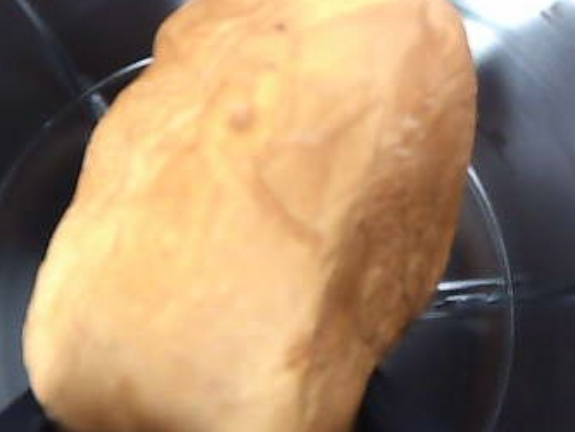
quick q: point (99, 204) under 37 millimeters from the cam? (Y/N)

N

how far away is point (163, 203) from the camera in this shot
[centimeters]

~8.7 centimeters

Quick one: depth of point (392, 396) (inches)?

~4.4 inches

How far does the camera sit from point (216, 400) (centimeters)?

~8.3 centimeters

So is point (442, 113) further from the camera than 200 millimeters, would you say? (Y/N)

N

